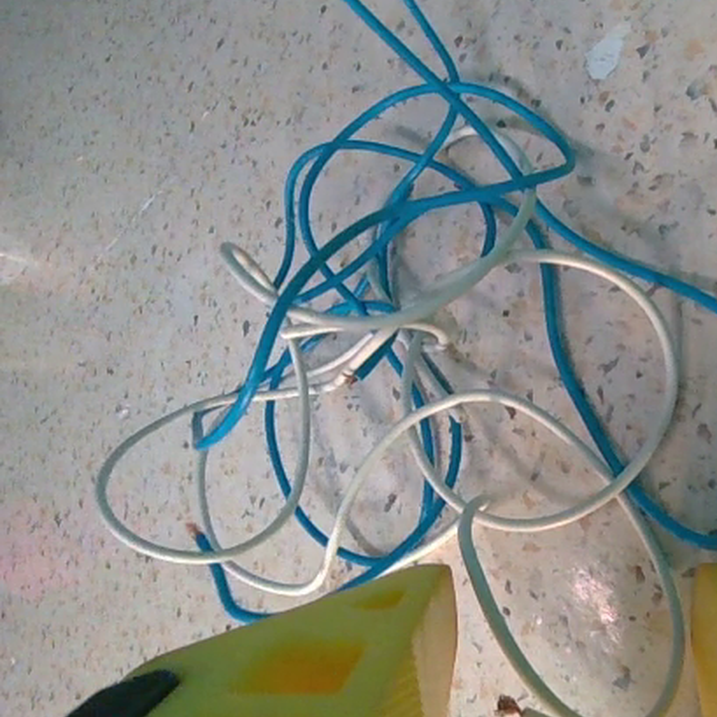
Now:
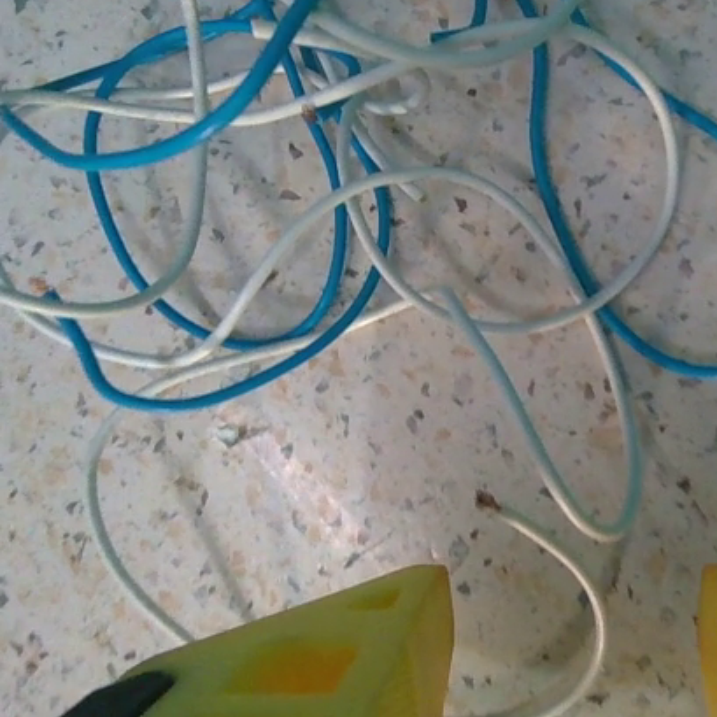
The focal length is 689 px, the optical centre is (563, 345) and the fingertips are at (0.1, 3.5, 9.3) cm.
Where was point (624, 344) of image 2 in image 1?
[659, 521]
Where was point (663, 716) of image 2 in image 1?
out of view
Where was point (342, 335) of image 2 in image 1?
[442, 544]
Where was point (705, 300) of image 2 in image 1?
out of view
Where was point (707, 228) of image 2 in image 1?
[716, 389]
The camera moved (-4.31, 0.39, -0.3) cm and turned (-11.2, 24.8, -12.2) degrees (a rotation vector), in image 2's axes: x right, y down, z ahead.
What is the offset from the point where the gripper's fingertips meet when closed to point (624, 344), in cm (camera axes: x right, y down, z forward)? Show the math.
Match in image 1: (659, 521)
Lens distortion: small
Without the rotation = (659, 521) rotated by (11.2, -24.8, 12.2) degrees = (331, 370)
Disparity in x = 331 − 624 = -293 px
Pixels from centre = 331 − 563 = -232 px
Depth = (focal length × move right − pixels from centre × move ahead) ÷ disparity = (689 × (-4.31) − (-232) × (-0.3)) ÷ (-293) = (-2969.59 − 69.6) ÷ (-293) = -3039.19 ÷ (-293) = 10.4 cm
Right of the camera = (x − centre x) × depth ÷ focal length = (624 − 563) × 10.4 ÷ 689 = 0.9 cm
Down from the camera = (y − centre y) × depth ÷ focal length = (344 − 345) × 10.4 ÷ 689 = 0.0 cm
From the fingertips = (right, down, depth) − fingertips = (0.9, 0.0, 10.4) − (0.1, 3.5, 9.3) = (0.8, -3.5, 1.1) cm
Would the fingertips close on that exact spot? no
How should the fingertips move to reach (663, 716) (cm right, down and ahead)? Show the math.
Match in image 1: out of view, so can't triangulate
Estimated depth ≈ 10.1 cm
Right of the camera = (x − centre x) × depth ÷ focal length = (663 − 563) × 10.1 ÷ 689 = 1.5 cm
Down from the camera = (y − centre y) × depth ÷ focal length = (716 − 345) × 10.1 ÷ 689 = 5.4 cm
From the fingertips = (right, down, depth) − fingertips = (1.5, 5.4, 10.1) − (0.1, 3.5, 9.3) = (1.4, 1.9, 0.8) cm
Would the fingertips close on that exact spot? no
